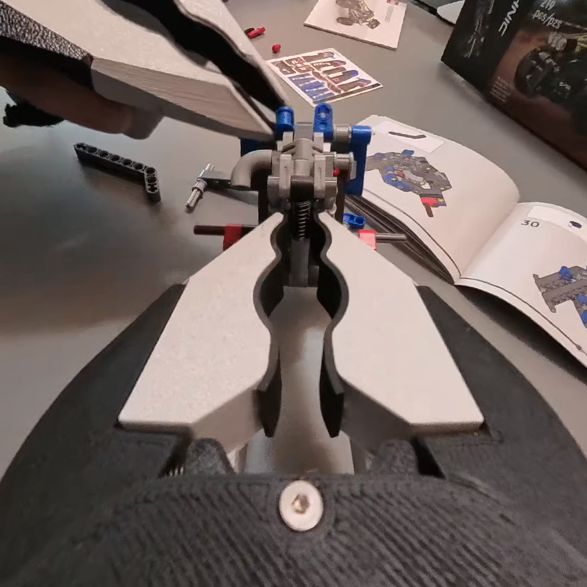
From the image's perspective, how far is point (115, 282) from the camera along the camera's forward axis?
191mm

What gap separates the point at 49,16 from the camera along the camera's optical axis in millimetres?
105

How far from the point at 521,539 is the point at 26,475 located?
0.07 meters

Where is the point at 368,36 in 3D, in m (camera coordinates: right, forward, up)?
(0.083, 0.372, 0.286)

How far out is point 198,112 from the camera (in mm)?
128

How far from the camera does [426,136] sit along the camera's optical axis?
272 mm

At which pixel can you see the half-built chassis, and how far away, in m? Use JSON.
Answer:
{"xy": [306, 168], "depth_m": 0.129}

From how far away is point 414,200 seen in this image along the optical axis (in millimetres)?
229

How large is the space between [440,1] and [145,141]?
1.577 ft

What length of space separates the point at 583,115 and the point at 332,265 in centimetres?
31.4

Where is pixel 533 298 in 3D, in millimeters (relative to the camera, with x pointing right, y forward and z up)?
(132, 203, 0)

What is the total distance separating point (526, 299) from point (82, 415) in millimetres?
212

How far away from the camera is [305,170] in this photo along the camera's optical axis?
0.424 feet

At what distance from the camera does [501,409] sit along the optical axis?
68mm

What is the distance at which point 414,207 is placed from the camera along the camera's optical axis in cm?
22.6
